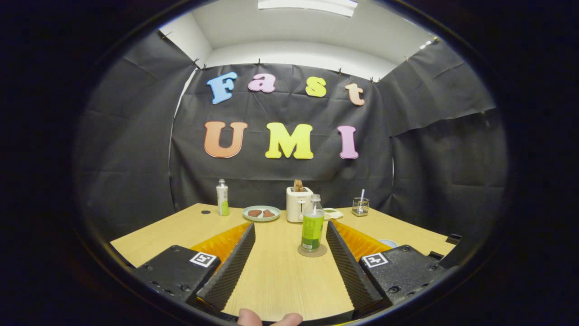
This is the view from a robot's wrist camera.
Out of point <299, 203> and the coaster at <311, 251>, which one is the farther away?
point <299, 203>
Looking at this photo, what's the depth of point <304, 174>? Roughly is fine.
~95 cm
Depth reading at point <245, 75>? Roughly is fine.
~92 cm
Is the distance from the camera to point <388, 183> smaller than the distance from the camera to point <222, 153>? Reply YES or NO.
NO
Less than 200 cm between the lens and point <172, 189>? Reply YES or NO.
YES
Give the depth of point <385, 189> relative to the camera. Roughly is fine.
~105 cm
